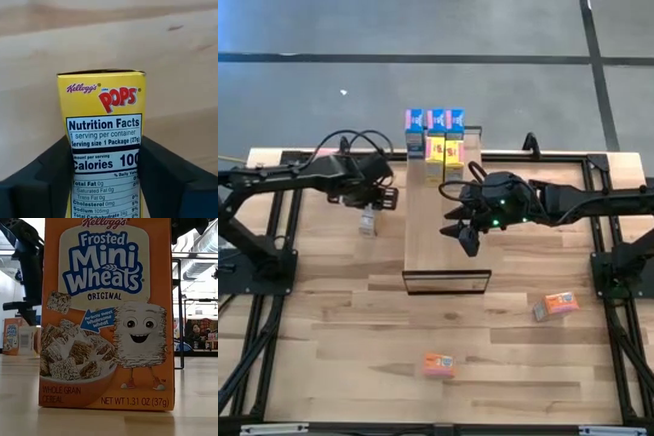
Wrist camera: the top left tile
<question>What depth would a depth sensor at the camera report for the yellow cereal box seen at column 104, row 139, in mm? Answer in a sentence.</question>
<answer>The depth at the yellow cereal box seen at column 104, row 139 is 88 millimetres.</answer>
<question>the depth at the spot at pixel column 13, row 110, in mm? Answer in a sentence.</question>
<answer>Measured from the camera, the spot at pixel column 13, row 110 is 154 millimetres away.</answer>
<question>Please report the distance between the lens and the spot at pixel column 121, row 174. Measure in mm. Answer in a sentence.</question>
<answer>From the viewpoint of this photo, the spot at pixel column 121, row 174 is 91 millimetres away.</answer>
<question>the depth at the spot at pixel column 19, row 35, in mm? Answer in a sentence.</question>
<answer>The spot at pixel column 19, row 35 lies at roughly 150 millimetres from the camera.</answer>
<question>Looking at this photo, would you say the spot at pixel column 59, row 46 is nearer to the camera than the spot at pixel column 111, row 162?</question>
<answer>Nope</answer>
